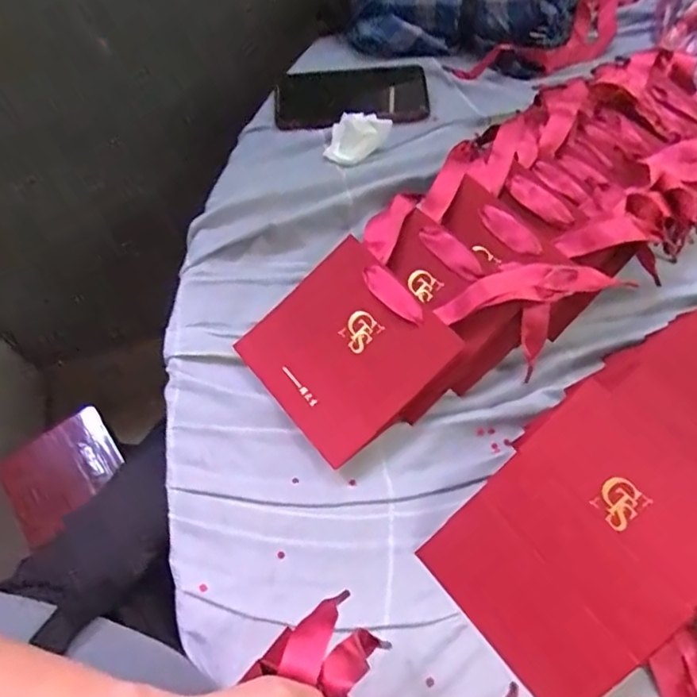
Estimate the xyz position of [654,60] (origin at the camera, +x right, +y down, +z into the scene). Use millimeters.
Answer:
(289, -272, 542)

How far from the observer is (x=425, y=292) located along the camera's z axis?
476 mm

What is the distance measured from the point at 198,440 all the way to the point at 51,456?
52.9cm

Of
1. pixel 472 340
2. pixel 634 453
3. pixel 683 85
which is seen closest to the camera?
pixel 634 453

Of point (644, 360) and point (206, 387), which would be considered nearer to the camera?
point (644, 360)

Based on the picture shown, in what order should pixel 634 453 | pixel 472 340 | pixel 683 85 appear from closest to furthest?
pixel 634 453
pixel 472 340
pixel 683 85

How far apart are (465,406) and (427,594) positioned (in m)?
0.145

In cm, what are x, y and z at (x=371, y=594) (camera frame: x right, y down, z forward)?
(1.7, 17.8, 41.5)

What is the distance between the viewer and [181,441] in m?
0.468

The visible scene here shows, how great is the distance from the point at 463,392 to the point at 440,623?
0.176 m

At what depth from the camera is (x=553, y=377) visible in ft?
1.540

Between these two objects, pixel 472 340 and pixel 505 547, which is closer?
pixel 505 547

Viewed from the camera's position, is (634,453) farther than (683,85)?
No

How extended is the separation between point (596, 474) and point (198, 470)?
297 millimetres

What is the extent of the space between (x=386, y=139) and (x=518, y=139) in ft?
0.448

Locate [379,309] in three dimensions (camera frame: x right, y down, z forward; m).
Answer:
(0.025, -0.032, 0.464)

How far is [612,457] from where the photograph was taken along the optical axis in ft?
1.291

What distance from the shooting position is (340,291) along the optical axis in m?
0.474

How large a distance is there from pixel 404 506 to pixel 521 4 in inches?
21.06

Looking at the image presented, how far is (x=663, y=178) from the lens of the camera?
464mm

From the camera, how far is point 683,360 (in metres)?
0.430

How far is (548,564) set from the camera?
392mm

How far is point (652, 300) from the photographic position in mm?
496
